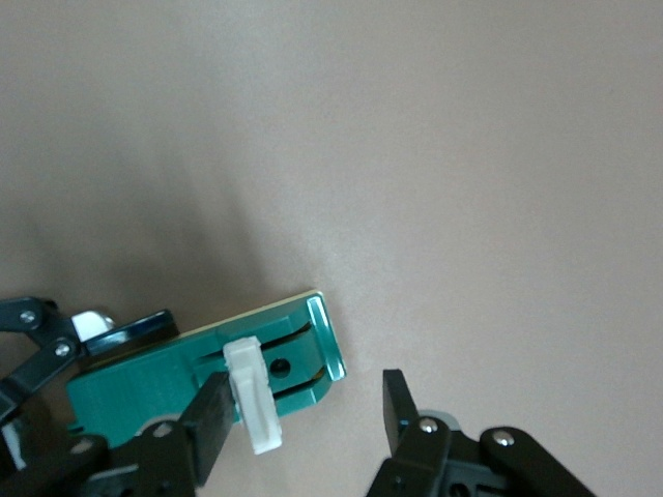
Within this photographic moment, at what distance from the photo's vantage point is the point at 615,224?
0.840 feet

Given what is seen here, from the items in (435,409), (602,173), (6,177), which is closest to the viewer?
(6,177)

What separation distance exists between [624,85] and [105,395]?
34.6cm

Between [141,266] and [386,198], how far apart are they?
13.7cm

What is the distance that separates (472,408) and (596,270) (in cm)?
11.8

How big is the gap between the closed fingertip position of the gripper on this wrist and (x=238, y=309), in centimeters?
7.0

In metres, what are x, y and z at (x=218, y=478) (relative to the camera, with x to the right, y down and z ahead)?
(-0.061, 0.121, 0.210)

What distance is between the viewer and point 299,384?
6.98 inches

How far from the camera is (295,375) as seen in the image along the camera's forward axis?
6.78 inches

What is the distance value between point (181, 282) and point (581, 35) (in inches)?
11.25

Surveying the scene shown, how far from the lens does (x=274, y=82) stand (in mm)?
218

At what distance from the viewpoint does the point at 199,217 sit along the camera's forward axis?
0.210 metres

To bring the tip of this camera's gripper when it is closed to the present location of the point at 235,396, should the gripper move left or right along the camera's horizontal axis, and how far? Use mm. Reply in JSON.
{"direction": "left", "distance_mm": 24}

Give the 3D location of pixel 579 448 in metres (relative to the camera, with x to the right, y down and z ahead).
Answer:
(0.154, 0.125, 0.250)

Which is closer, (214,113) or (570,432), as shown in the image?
(214,113)

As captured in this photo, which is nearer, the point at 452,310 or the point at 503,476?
the point at 503,476

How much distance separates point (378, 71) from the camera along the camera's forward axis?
0.229 m

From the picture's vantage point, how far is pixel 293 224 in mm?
219

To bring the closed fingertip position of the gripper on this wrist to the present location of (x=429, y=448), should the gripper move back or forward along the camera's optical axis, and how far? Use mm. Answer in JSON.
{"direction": "back", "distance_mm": 60}

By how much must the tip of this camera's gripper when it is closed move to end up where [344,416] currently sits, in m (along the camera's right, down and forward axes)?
(0.017, 0.033, 0.059)

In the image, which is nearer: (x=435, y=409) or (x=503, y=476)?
(x=503, y=476)

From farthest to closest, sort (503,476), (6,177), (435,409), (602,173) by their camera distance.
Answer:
(602,173) > (435,409) > (6,177) > (503,476)

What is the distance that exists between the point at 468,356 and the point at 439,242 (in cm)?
7.0

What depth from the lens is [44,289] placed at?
19.7 cm

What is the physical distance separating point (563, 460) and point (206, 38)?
32.4 centimetres

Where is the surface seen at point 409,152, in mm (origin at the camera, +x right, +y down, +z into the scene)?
(44, -56, 232)

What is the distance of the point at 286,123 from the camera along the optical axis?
0.219m
